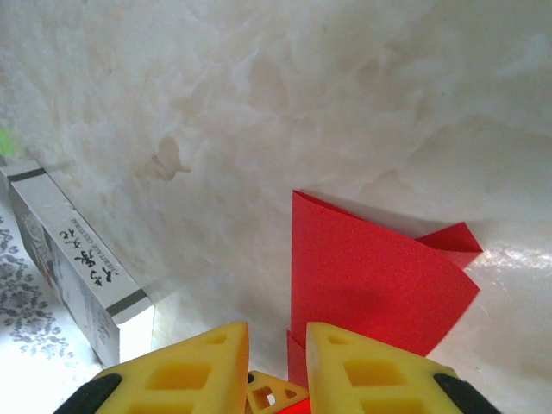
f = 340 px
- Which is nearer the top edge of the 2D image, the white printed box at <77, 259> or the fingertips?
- The white printed box at <77, 259>
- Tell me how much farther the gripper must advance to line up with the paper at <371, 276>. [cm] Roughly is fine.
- ~5 centimetres
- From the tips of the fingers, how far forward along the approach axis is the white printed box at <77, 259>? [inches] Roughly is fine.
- ~9 inches
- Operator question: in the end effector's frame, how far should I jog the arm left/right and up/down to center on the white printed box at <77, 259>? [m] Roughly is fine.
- 0.22 metres to the left and 0.13 metres down
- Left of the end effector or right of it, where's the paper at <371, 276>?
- Right
